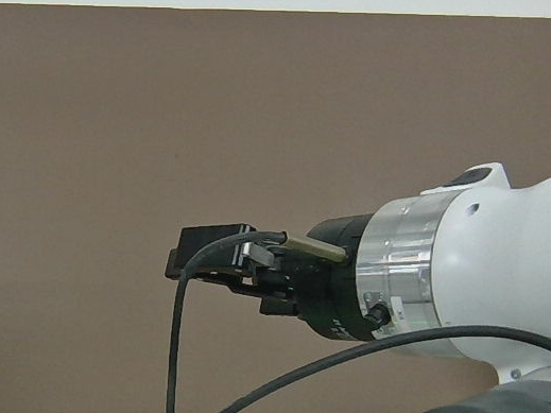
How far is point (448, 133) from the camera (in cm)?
91.9
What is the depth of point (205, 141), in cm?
91.3
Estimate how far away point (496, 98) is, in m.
0.926
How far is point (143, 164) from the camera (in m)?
0.908
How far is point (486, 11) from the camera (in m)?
0.935
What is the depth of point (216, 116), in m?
0.922
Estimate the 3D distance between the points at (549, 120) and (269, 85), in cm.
35.9
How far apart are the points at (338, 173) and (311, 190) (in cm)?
4.1
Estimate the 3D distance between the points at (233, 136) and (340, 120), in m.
0.138
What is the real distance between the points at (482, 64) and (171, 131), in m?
0.408
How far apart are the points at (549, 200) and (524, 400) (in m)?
0.090
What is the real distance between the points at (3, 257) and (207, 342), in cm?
26.9
